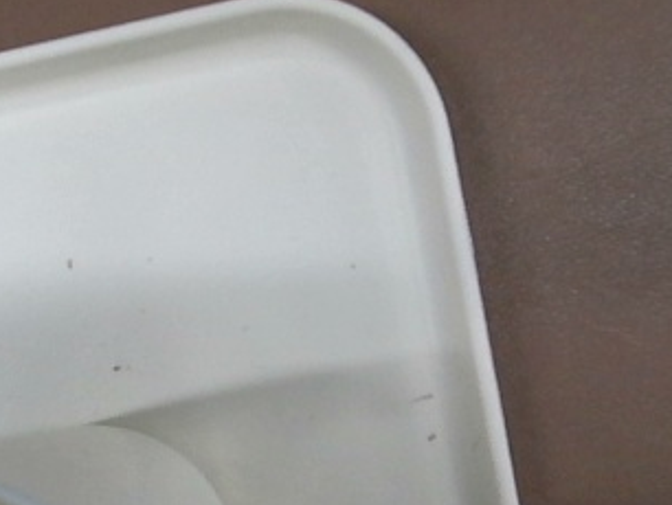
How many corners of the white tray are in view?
Just one

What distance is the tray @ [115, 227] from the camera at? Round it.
0.18 metres

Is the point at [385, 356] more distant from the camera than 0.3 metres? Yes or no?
No

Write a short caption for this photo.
Corner of a white tray on brown

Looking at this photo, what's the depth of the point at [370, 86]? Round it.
0.18 metres

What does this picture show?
It shows the rounded corner of a white, raised-edge tray with a few dark specks on it, resting on a brown surface, with part of a pale rounded object at the lower left.

